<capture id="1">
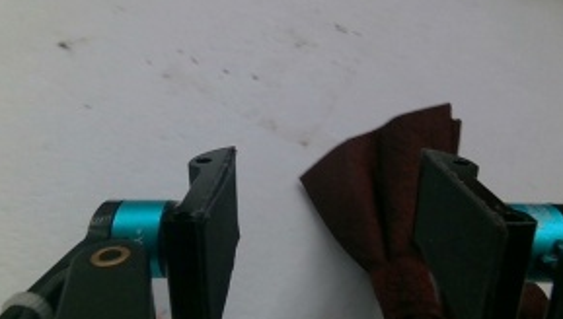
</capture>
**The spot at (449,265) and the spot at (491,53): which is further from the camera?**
The spot at (491,53)

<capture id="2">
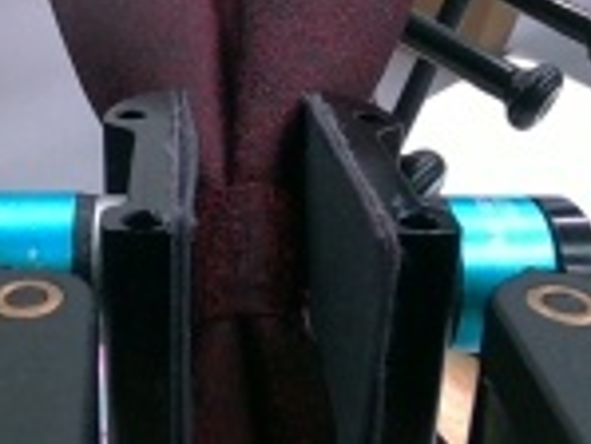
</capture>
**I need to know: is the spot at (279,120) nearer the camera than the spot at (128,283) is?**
No

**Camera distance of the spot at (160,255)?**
7.9 cm

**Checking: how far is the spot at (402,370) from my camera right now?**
8.5 cm

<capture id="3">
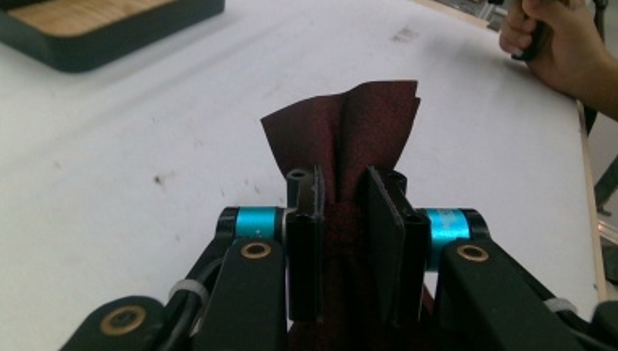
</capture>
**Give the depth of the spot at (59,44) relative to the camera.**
24.7 cm

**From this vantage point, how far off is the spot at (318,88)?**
31.5 cm

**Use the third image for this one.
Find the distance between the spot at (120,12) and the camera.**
32.7 cm

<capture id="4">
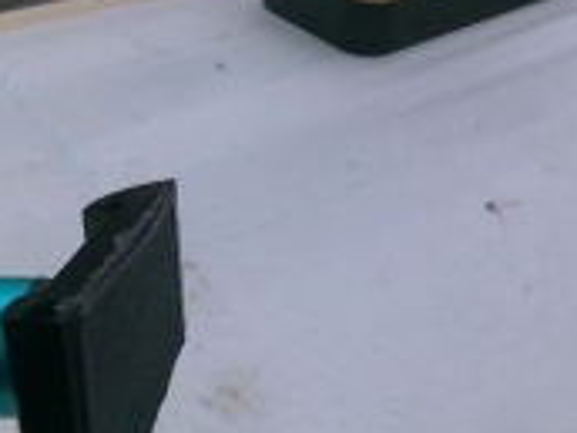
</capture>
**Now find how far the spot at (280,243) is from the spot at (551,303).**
9.3 cm

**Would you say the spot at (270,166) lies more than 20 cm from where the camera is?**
Yes

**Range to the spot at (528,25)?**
40.6 cm

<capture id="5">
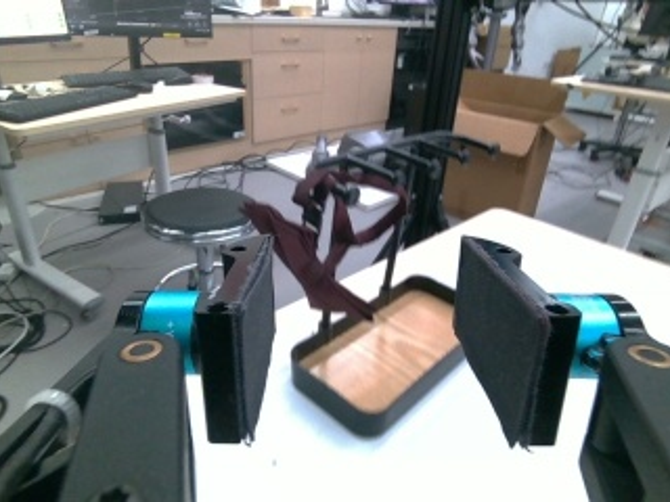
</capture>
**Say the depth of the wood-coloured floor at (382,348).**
42.8 cm

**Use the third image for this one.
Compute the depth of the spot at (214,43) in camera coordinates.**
33.6 cm

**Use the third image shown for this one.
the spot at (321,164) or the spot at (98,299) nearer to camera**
The spot at (321,164)

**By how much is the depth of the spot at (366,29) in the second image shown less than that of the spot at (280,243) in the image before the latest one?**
13.1 cm

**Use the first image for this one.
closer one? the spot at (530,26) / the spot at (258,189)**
The spot at (258,189)

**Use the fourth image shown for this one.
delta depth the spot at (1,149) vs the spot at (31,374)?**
22.6 cm

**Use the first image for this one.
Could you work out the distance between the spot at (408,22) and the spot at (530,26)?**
10.3 cm

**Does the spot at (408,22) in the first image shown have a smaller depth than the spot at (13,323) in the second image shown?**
No

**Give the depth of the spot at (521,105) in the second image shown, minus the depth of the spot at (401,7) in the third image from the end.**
-34.4 cm

